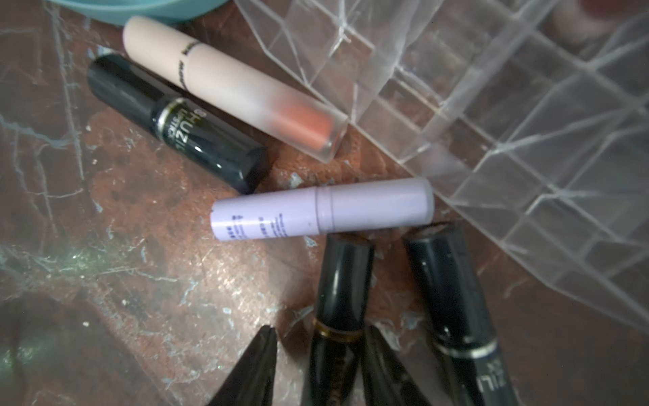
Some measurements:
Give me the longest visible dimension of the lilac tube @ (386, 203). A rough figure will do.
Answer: Measured along its longest side, the lilac tube @ (386, 203) is about 8 cm.
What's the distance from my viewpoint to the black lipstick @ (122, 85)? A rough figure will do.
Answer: The range from the camera to the black lipstick @ (122, 85) is 9 cm.
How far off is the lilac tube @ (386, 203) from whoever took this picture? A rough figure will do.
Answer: Relative to the camera, the lilac tube @ (386, 203) sits at a depth of 8 cm.
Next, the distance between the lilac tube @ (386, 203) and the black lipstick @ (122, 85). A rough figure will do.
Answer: Straight-line distance, the lilac tube @ (386, 203) to the black lipstick @ (122, 85): 11 cm.
